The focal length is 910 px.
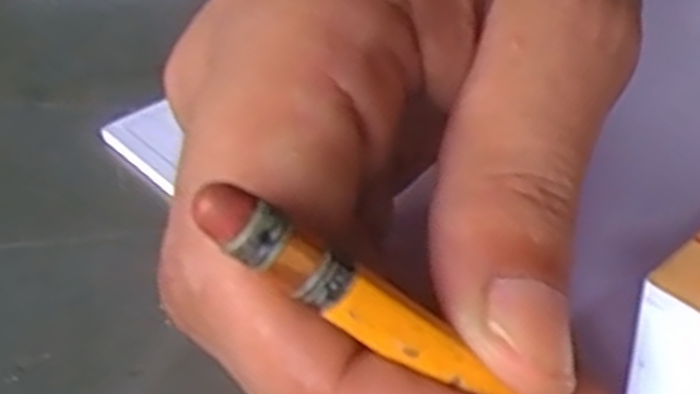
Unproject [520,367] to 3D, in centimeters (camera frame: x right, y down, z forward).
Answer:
(2.1, 2.1, 11.0)

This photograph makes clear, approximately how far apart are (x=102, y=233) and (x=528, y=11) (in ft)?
0.373

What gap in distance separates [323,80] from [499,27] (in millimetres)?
32

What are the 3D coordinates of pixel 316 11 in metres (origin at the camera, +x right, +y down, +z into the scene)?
(-0.004, -0.024, 0.117)

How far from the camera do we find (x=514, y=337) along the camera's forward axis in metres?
0.111

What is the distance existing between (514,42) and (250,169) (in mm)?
46

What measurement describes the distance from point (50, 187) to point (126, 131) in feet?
0.073

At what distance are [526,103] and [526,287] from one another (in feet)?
0.090

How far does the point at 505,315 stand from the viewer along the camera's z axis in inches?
4.45

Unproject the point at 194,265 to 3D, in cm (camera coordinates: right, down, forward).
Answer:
(-1.8, 0.8, 10.7)

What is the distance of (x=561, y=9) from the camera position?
0.429 ft

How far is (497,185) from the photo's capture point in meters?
0.122

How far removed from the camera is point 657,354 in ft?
0.424

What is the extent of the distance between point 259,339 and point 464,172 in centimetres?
3.8

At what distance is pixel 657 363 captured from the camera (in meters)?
0.130

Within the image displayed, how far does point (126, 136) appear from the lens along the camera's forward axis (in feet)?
0.747

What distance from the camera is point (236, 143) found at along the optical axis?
0.111 meters

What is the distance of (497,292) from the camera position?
4.51 inches
